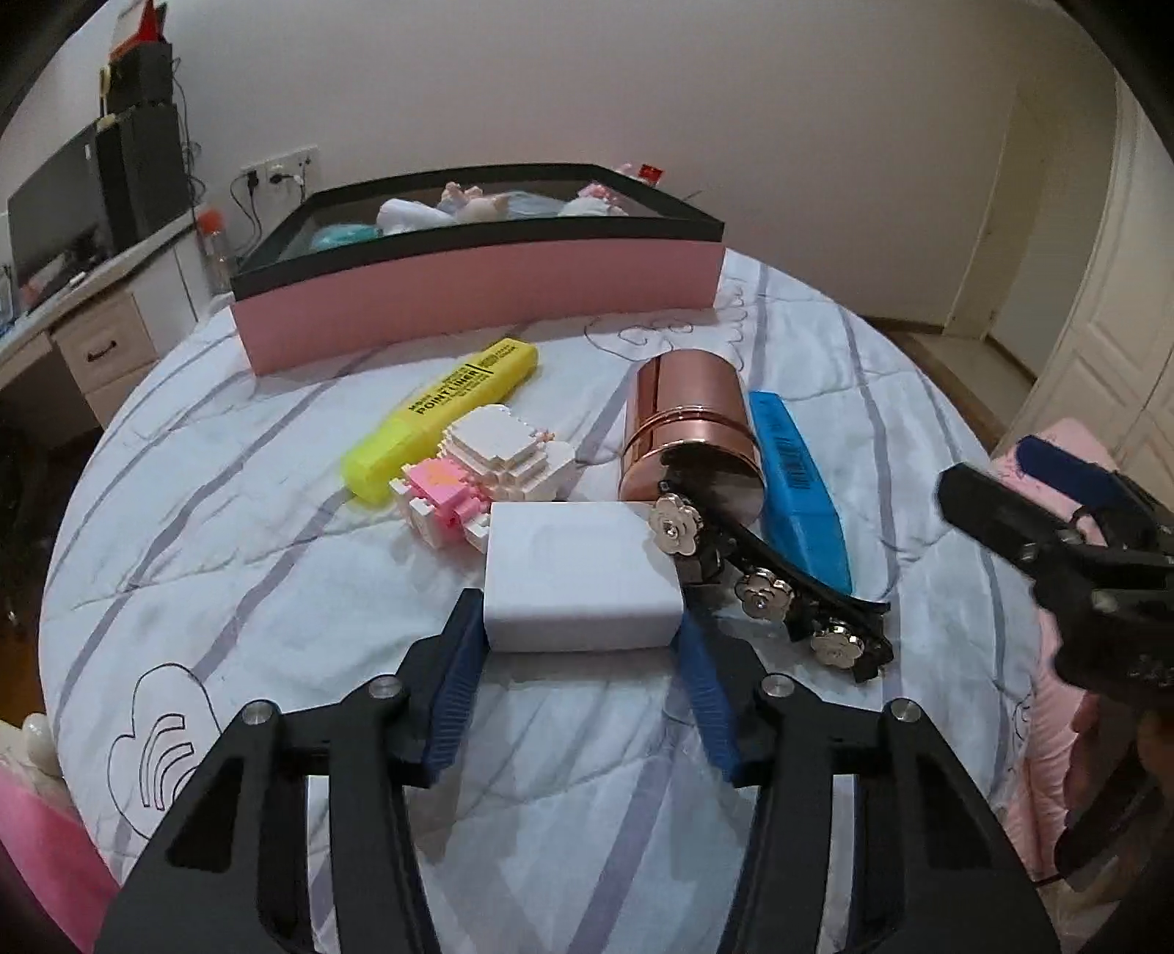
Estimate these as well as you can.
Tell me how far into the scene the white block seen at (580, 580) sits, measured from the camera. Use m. It's about 0.11 metres away.
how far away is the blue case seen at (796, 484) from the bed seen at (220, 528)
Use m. About 0.21 metres.
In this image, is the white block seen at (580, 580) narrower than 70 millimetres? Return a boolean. True
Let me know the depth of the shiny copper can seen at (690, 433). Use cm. The shiny copper can seen at (690, 433) sits about 12 centimetres away.
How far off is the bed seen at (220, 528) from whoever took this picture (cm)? About 13 centimetres.
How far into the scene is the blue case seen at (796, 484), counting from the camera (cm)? 14 centimetres, roughly.
